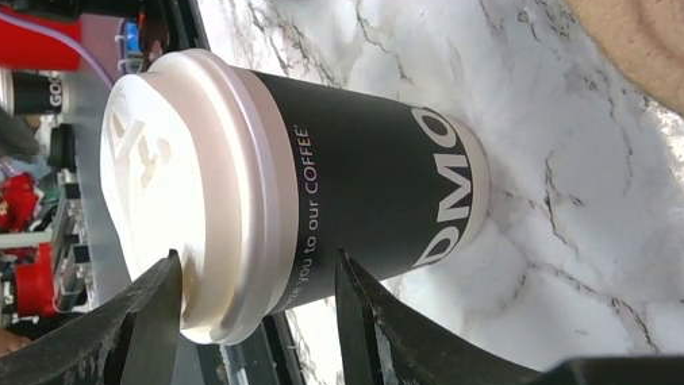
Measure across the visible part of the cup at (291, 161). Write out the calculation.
True size ~ 11.7 cm
Edges: (118, 232), (423, 108)
Apparent size = sqrt((423 - 118)**2 + (232 - 108)**2) = 329 px
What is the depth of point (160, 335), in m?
0.120
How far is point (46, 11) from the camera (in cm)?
46.8
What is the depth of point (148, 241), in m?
0.162
